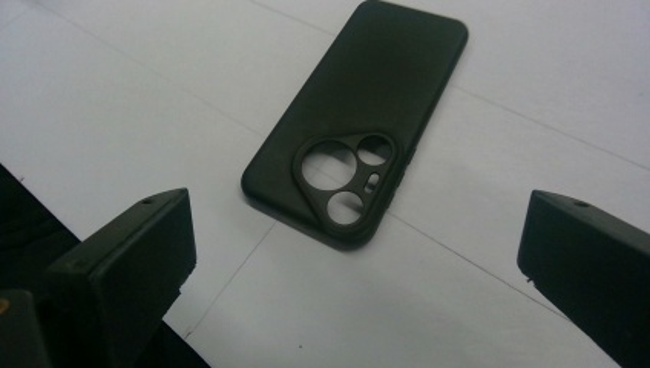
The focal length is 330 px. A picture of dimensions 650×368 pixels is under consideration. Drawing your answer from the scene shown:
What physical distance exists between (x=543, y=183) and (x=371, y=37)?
0.135 m

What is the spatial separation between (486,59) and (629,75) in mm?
79

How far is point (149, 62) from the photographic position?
24.3 centimetres

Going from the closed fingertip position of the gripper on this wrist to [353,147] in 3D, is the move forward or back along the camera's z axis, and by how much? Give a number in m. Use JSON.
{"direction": "forward", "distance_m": 0.068}

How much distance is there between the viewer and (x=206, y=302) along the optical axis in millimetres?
167

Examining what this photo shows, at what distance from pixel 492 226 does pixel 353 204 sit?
71 millimetres

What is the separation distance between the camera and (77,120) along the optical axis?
0.743 feet

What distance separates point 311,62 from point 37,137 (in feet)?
0.633

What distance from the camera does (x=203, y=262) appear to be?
17.5cm

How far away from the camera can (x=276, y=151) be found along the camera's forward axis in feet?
0.615

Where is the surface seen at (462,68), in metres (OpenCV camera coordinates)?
(0.087, -0.073, 0.210)

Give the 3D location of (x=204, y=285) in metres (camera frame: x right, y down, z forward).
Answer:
(-0.061, 0.052, 0.170)

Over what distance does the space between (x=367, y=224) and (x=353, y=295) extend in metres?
0.035

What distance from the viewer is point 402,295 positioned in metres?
0.158

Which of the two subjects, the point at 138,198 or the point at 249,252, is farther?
the point at 138,198

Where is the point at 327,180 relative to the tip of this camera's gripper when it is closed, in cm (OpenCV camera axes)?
(-0.7, -0.8, 7.6)

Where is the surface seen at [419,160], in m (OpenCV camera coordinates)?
(0.053, -0.013, 0.187)

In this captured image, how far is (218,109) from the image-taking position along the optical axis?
21.7cm

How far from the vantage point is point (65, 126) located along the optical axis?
0.225 metres

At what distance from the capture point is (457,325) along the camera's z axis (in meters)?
0.150

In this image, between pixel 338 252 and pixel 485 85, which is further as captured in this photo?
pixel 485 85

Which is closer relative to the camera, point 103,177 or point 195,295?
point 195,295

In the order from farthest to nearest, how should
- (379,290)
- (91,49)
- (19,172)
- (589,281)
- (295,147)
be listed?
1. (91,49)
2. (19,172)
3. (295,147)
4. (379,290)
5. (589,281)

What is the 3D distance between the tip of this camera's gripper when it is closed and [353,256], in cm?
6.4

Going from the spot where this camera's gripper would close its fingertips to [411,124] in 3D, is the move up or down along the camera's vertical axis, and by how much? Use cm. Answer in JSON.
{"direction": "up", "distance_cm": 3.9}

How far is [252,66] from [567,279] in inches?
8.41

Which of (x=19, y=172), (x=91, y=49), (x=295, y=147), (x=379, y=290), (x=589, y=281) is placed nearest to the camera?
(x=589, y=281)
